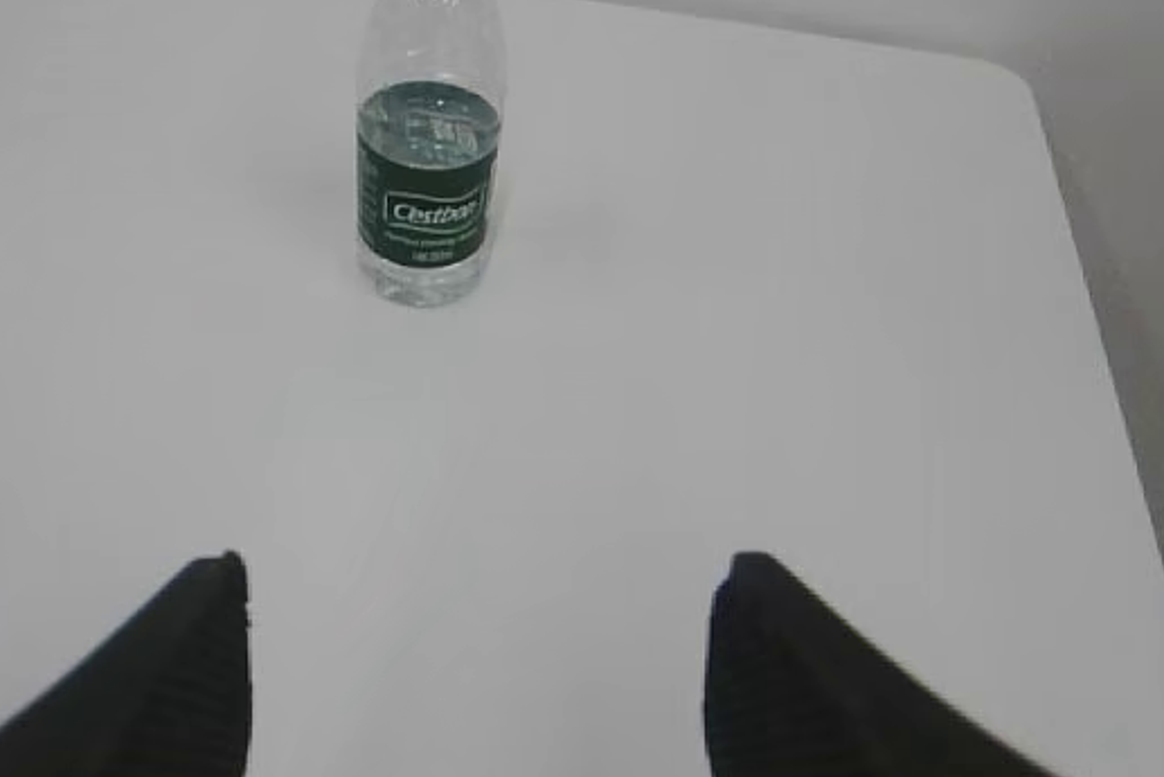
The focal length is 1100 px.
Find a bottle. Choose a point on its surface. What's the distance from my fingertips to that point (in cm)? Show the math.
Where the fingertips would meet: at (474, 594), depth ≈ 12.1 cm
Bottle: at (431, 59), depth ≈ 40.7 cm
Ahead = object depth - fingertip depth = 40.7 - 12.1 = 28.6 cm
Right of the fingertips ≈ -1.9 cm
Down from the fingertips ≈ -13.7 cm
Straight-line distance = sqrt(ahead^2 + right^2 + down^2) = sqrt(28.6^2 + (-1.9)^2 + (-13.7)^2) = 31.8 cm
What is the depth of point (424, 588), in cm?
39.4
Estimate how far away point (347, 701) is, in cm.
36.4
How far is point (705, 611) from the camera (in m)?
0.397
